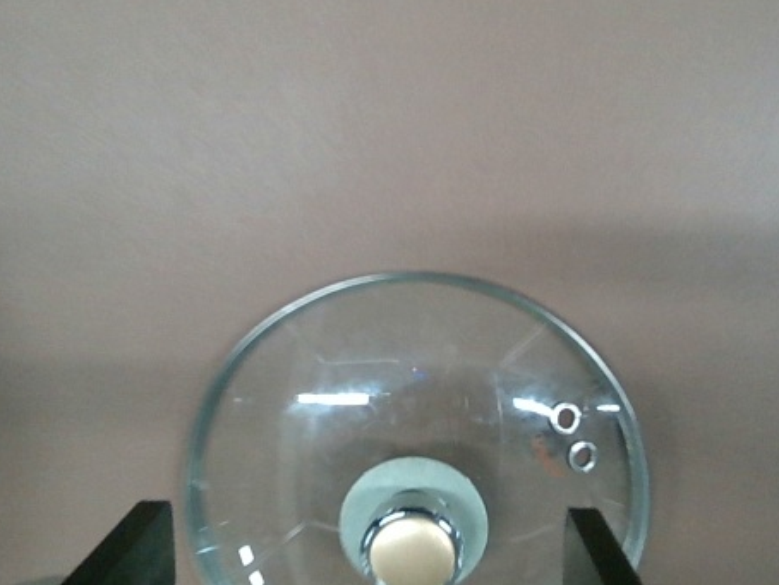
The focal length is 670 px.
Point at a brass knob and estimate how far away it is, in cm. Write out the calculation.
Position in the image: (416, 548)
Edges: (366, 551), (457, 560)
Apparent size = √((457 - 366)² + (560 - 551)²) = 91 px
True size ≈ 3.9 cm
Depth = focal length × true size / apparent size = 670 × 3.9 / 91 = 28.7 cm
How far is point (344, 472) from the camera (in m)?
0.343
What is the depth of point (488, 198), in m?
0.323
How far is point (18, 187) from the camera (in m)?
0.326
